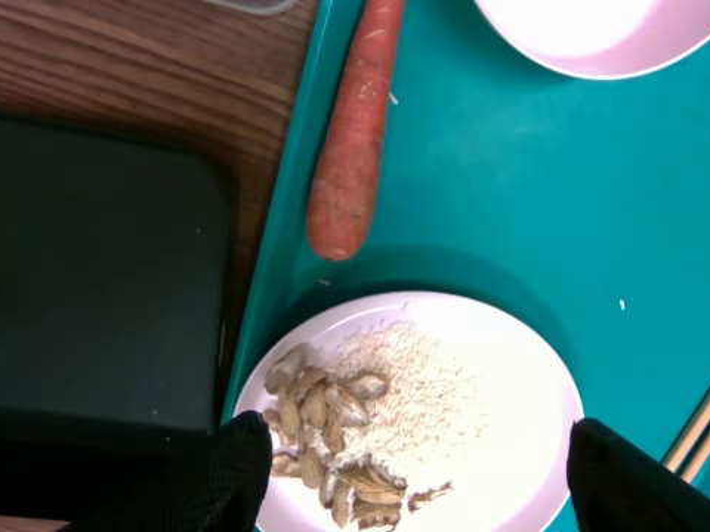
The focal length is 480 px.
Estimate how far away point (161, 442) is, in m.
0.259
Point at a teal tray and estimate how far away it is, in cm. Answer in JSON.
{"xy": [645, 191], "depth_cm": 24.0}
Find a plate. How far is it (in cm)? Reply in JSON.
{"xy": [511, 495], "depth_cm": 28.1}
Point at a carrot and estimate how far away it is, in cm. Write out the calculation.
Pixel: (342, 197)
Edges: (330, 124), (384, 132)
Apparent size = √((384 − 330)² + (132 − 124)²) = 55 px
Actual size ≈ 2.3 cm
Depth = focal length × actual size / apparent size = 480 × 2.3 / 55 = 20.1 cm
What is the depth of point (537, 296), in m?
0.252
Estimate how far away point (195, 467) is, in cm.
6.9
